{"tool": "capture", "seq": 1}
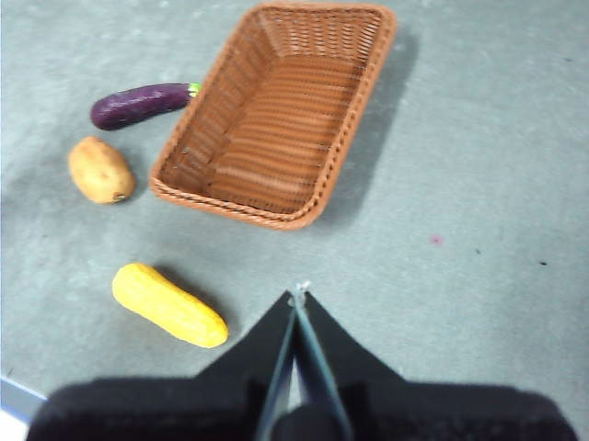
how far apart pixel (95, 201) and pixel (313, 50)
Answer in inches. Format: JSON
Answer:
{"estimate_in": 12.7}
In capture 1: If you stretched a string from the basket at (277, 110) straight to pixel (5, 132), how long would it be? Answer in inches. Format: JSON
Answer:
{"estimate_in": 16.5}
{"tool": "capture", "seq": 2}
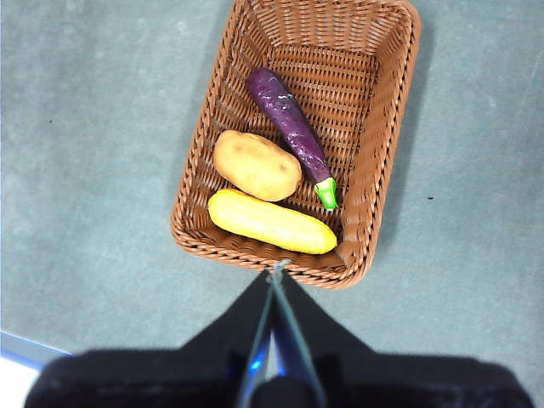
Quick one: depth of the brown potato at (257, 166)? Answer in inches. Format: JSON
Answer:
{"estimate_in": 14.1}
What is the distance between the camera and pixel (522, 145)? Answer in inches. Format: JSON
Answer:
{"estimate_in": 15.6}
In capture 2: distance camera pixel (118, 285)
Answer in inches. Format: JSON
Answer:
{"estimate_in": 16.8}
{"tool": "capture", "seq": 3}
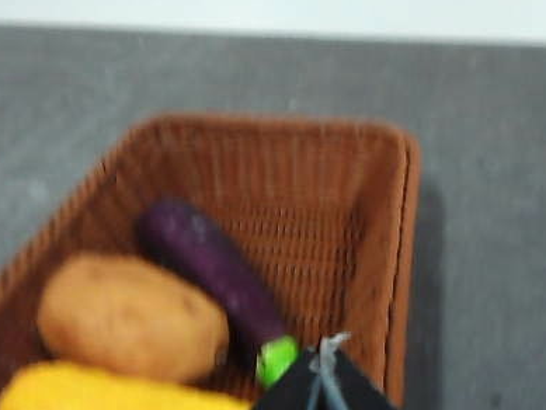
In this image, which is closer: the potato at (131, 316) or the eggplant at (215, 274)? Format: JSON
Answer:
{"estimate": "potato"}
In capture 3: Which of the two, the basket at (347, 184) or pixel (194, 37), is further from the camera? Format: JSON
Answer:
{"estimate": "pixel (194, 37)"}
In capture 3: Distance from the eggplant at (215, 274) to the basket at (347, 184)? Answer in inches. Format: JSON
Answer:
{"estimate_in": 5.7}
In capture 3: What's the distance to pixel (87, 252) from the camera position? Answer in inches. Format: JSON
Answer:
{"estimate_in": 14.1}
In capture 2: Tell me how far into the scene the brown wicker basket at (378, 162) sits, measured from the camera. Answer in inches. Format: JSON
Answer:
{"estimate_in": 13.9}
